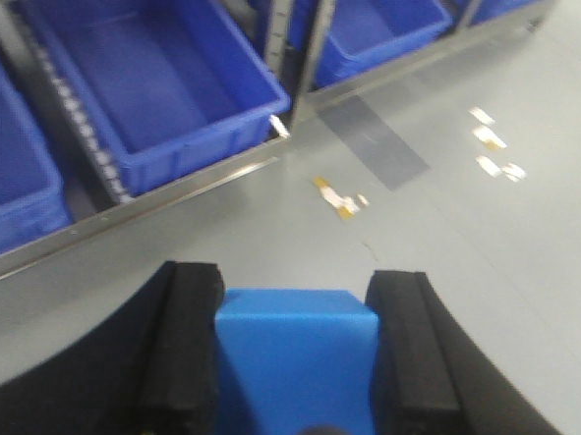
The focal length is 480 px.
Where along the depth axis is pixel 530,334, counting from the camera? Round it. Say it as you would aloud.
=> one hundred twenty-three centimetres
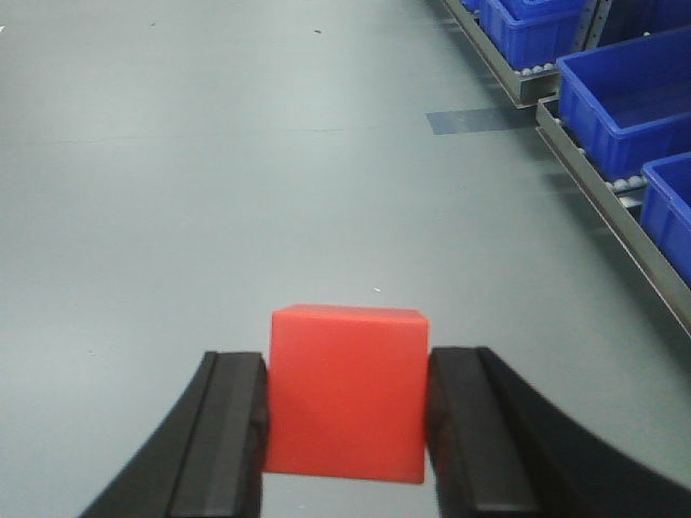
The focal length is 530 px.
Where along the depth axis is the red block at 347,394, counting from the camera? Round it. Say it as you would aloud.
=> twelve centimetres
